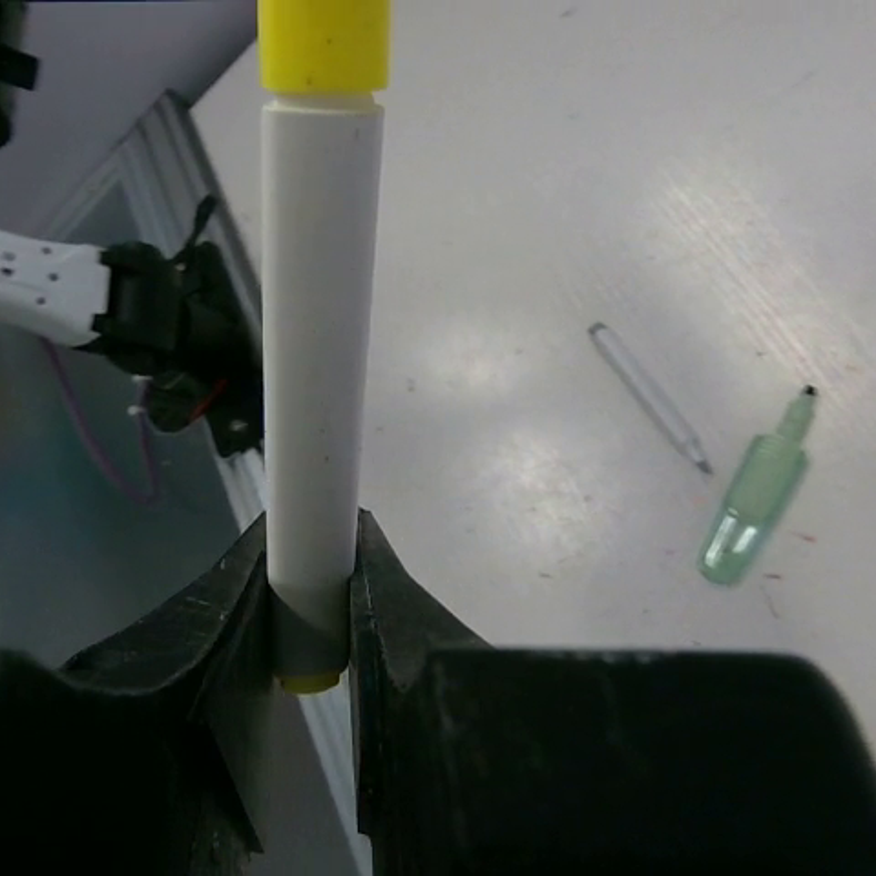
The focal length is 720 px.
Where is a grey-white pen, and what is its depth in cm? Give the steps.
Position in the image: (648, 396)
Edges: (594, 323), (710, 473)
Size in pixels = √((710 - 594)² + (473 - 323)²) = 190 px
True size ≈ 11.4 cm
Depth = focal length · true size / size in pixels = 720 · 11.4 / 190 = 43.2 cm
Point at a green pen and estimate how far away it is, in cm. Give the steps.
Position in the image: (754, 508)
Edges: (715, 581), (812, 387)
Size in pixels = √((812 - 715)² + (581 - 387)²) = 217 px
True size ≈ 11.7 cm
Depth = focal length · true size / size in pixels = 720 · 11.7 / 217 = 38.8 cm
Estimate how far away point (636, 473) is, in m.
0.43
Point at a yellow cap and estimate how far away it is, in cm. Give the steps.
Position in the image: (323, 44)
Edges: (260, 48), (389, 48)
Size in pixels = 389 - 260 = 129 px
True size ≈ 1.4 cm
Depth = focal length · true size / size in pixels = 720 · 1.4 / 129 = 7.8 cm
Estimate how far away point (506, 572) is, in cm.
46.8
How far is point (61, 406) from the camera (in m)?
0.76
